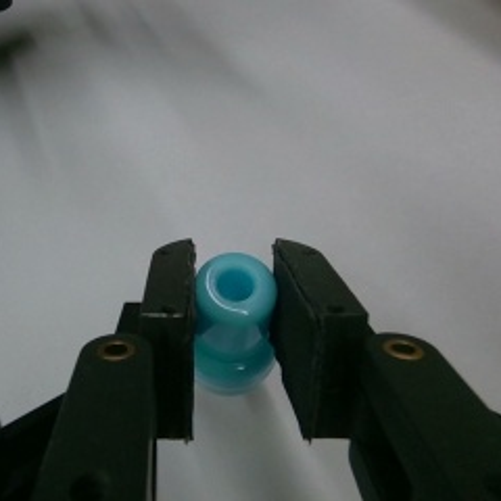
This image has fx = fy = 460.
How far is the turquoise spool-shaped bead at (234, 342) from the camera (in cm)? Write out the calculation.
Actual size ≈ 3.0 cm
Opposite edges: (233, 393), (237, 254)
Size in pixels = sqrt((237 - 233)^2 + (393 - 254)^2) = 139 px
Distance from the camera = focal length * actual size / size in pixels = 460 * 3.0 / 139 = 9.9 cm
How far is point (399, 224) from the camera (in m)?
0.167
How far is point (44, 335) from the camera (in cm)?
15.4
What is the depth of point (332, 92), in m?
0.215
